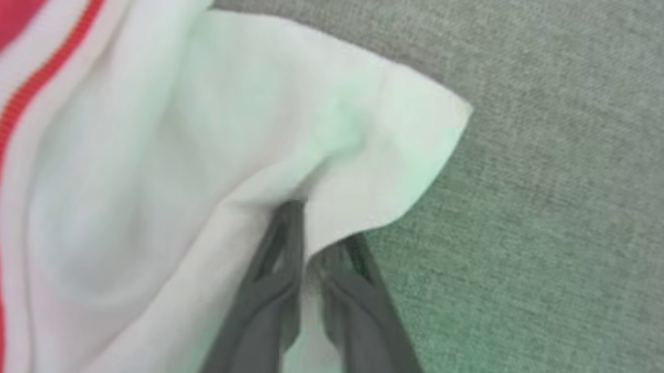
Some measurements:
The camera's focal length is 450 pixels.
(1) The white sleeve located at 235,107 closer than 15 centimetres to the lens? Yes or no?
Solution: Yes.
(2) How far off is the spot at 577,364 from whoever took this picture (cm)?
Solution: 11.2 centimetres.
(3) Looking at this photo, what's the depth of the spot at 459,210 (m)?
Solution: 0.106 metres.
